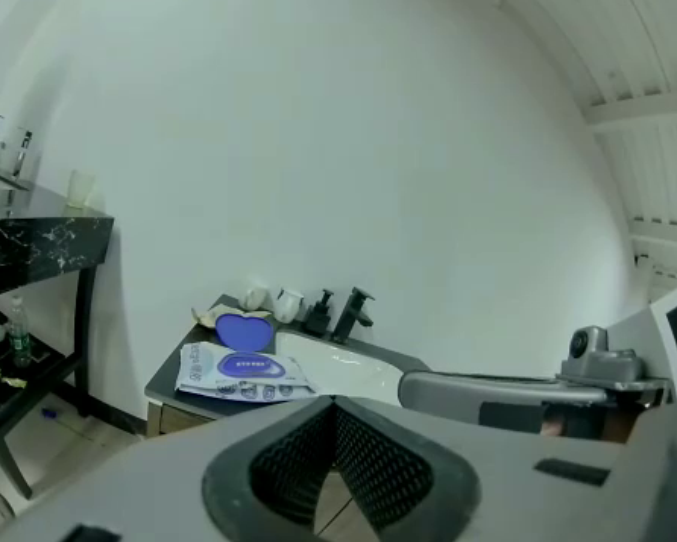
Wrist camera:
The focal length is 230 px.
Relative to the camera, is the spot at pixel (140, 319) nearer than the spot at pixel (529, 352)? Format: JSON
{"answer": true}
Next, the distance between the spot at pixel (536, 322) and the spot at pixel (226, 88). Answer in mm. Format: JSON
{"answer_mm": 1770}
Which sits in front relative to the camera, the spot at pixel (536, 322) or the spot at pixel (226, 88)? Format: JSON
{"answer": "spot at pixel (226, 88)"}
Give me the direct distance from the spot at pixel (504, 122) to the spot at pixel (169, 416). Answer in mm. Format: JSON
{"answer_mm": 1423}
Looking at this photo, is the spot at pixel (434, 116) or the spot at pixel (169, 416) farther from where the picture was taken? Format: JSON
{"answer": "spot at pixel (434, 116)"}
distance from camera to the spot at pixel (504, 122) (mm)? Format: JSON
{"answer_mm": 814}
Now find how far the spot at pixel (140, 319) is from the spot at pixel (529, 352). Answer in mm. Format: JSON
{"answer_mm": 1895}
